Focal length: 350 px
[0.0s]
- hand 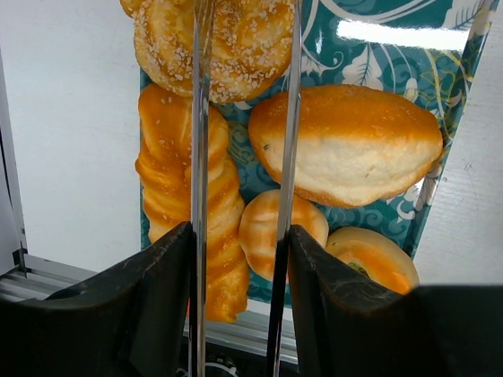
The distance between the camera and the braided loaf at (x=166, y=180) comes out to 312 mm.
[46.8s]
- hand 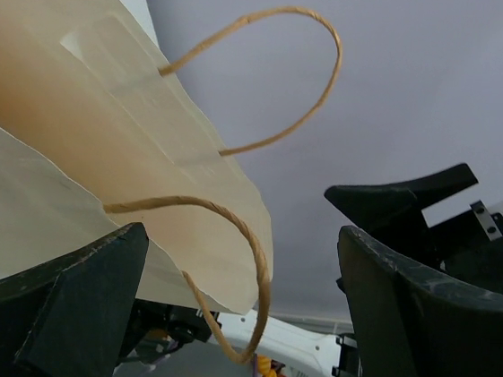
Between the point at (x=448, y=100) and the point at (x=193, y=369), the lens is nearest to the point at (x=448, y=100).
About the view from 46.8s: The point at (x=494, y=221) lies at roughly 258 mm from the camera.
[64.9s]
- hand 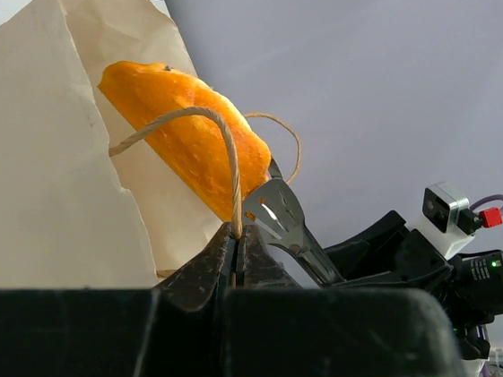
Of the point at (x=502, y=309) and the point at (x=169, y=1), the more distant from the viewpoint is the point at (x=169, y=1).
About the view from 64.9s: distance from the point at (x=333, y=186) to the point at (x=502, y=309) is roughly 475 mm
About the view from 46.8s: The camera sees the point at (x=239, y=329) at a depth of 512 mm.
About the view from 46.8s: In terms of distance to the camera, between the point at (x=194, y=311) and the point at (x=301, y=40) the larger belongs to the point at (x=301, y=40).
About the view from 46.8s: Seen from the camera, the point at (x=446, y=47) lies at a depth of 532 mm.
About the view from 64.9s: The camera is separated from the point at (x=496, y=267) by 368 mm.
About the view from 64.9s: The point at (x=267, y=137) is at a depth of 854 mm.
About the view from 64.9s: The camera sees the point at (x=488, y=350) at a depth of 440 mm.
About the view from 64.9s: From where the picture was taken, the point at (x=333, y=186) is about 822 mm away.
